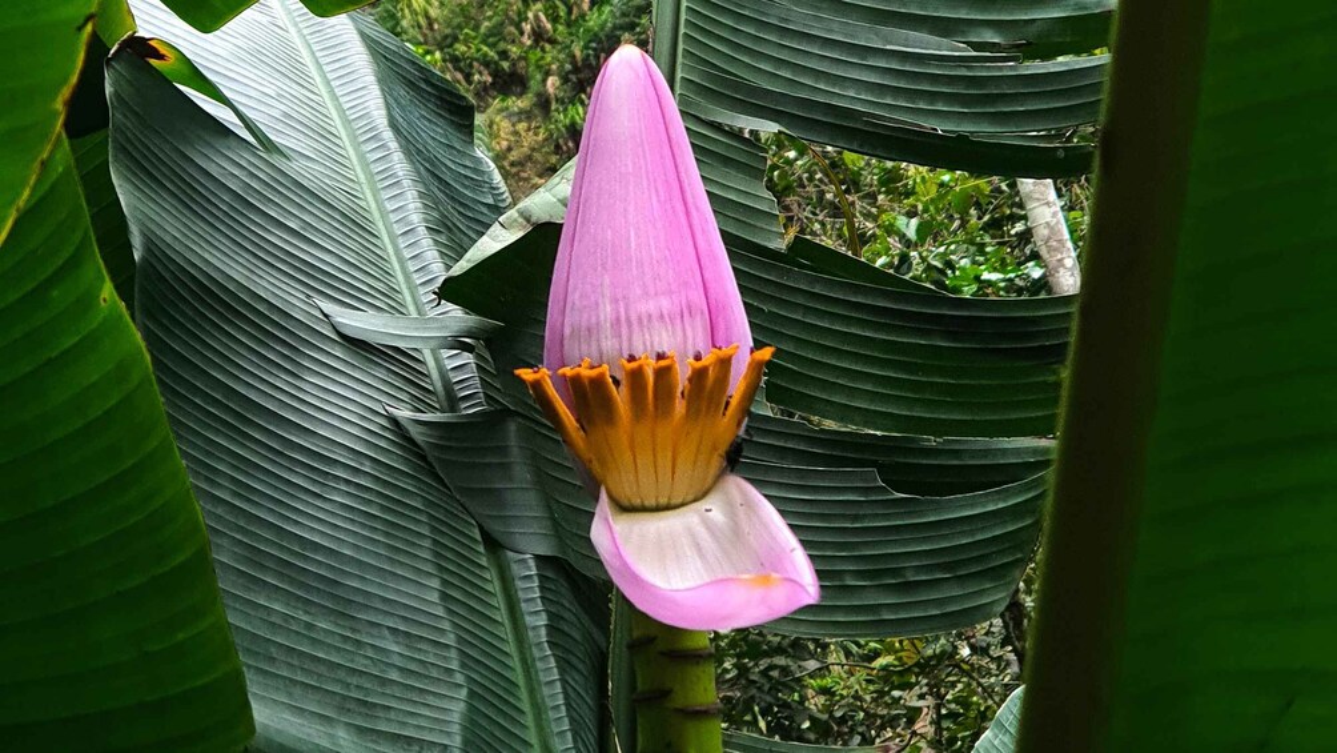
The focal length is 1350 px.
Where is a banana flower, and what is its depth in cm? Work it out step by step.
Pixel: (661, 371)
Edge pixels: (605, 65), (709, 628)
Size in the image = sqrt((709 - 605)^2 + (628 - 65)^2) = 573 px
True size ≈ 24.0 cm
Depth = focal length * true size / size in the image = 1350 * 24.0 / 573 = 56.5 cm
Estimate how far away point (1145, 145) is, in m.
0.499
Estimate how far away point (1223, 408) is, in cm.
50.5
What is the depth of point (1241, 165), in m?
0.494
